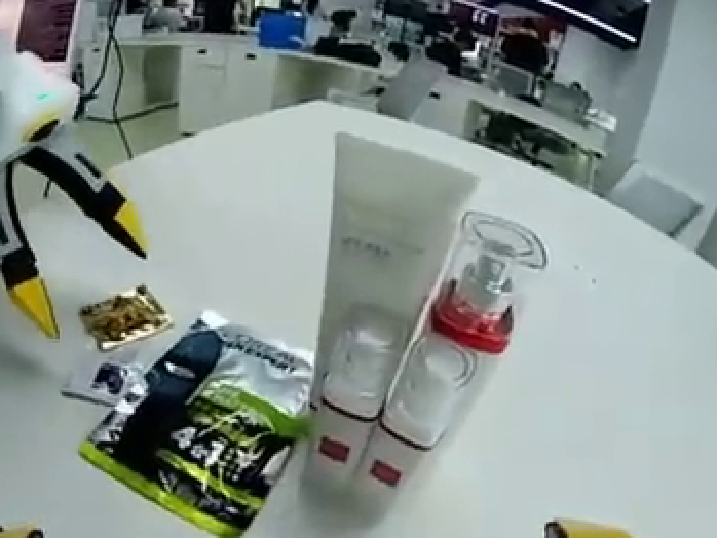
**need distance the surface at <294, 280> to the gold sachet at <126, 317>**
I get 0.158 m.

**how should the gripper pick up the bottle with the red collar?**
Upright, by the body, not the pump

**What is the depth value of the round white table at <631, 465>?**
The camera is 0.295 m from the round white table at <631, 465>.

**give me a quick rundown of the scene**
A white table in an office holds a few packets and a cluster of upright white bottles and a tube. A robot gripper with yellow tips is at the left. Desks and chairs are visible in the background.

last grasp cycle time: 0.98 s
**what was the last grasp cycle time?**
The last grasp cycle took 0.98 s.

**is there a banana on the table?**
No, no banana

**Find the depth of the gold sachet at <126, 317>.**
That's 0.318 m.

